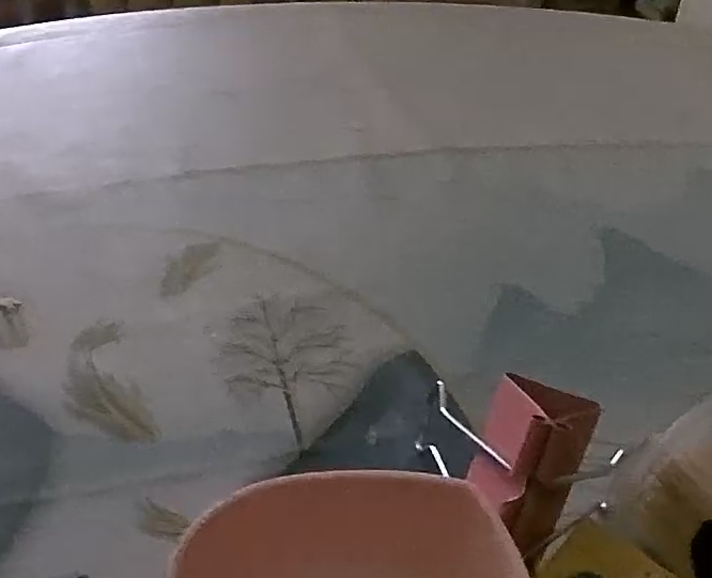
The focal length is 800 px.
Question: Guess how far the patterned table at pixel x=339, y=194 is from the lens.
Answer: The patterned table at pixel x=339, y=194 has a depth from the camera of 315 mm.

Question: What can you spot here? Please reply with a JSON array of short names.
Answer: ["painted tabletop", "red binder clip", "rounded salmon-coloured object", "pale rounded object", "yellow object"]

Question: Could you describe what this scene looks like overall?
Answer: A pale surface painted with a bare tree, brushstroke-like leaves and blue-grey mountain shapes fills most of the view. Near the bottom are a reddish folded object with shiny wire arms and a rounded salmon-coloured shape. Part of a pale, rounded object and something yellow show at the lower right.

Question: How distant is the red binder clip at pixel x=537, y=456 from the surface at x=682, y=537?
Answer: A string stretched from the surface at x=682, y=537 to the red binder clip at pixel x=537, y=456 would measure 50 mm.

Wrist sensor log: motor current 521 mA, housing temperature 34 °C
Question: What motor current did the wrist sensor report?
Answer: 521 mA

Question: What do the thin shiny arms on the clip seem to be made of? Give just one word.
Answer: Metal

